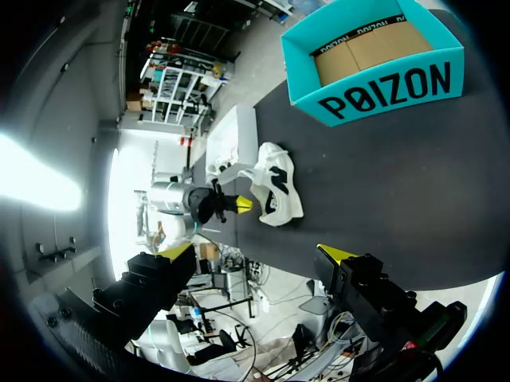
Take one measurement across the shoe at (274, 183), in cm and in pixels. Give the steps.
True span ≈ 13.5 cm
Endpoints: (253, 193), (293, 175)
Span in the image = √((293 − 253)² + (193 − 175)²) = 44 px
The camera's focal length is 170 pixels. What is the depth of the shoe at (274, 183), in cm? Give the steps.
Depth = focal length × true span / span in the image = 170 × 13.5 / 44 = 52.2 cm
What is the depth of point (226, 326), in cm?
267.3
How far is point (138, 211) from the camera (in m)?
1.426
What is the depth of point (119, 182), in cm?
366.7
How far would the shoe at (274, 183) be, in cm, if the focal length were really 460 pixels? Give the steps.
Depth = focal length × true span / span in the image = 460 × 13.5 / 44 = 141.1 cm
